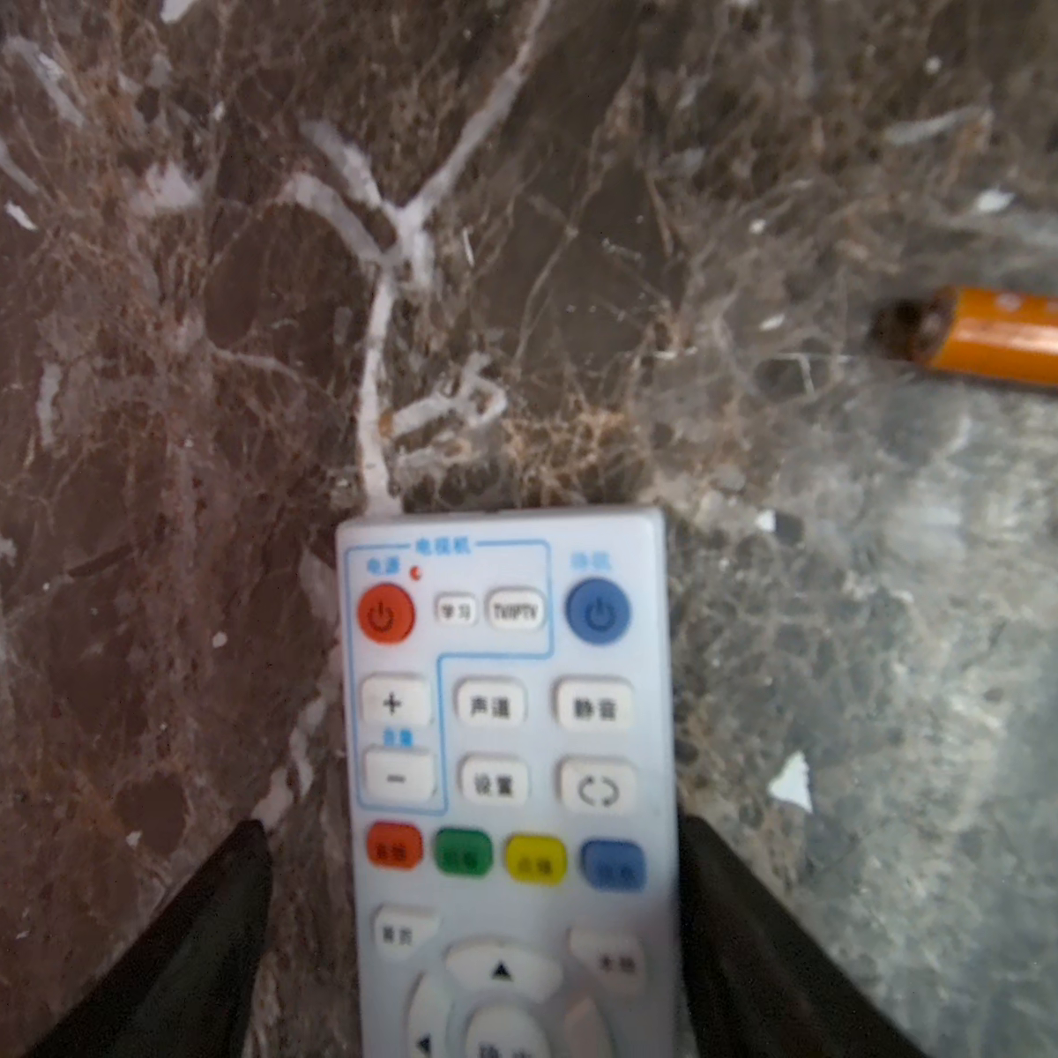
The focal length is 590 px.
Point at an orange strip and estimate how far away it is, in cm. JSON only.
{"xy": [1003, 339], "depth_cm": 7.5}
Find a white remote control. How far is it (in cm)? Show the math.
Location: (503, 614)
Endpoints: (352, 795), (673, 780)
Apparent span = sqrt((673 - 352)^2 + (795 - 780)^2) = 321 px
Actual span ≈ 4.6 cm
Depth = focal length * actual span / apparent span = 590 * 4.6 / 321 = 8.5 cm
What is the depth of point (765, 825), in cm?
9.4
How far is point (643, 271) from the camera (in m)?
0.093
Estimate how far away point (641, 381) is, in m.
0.094
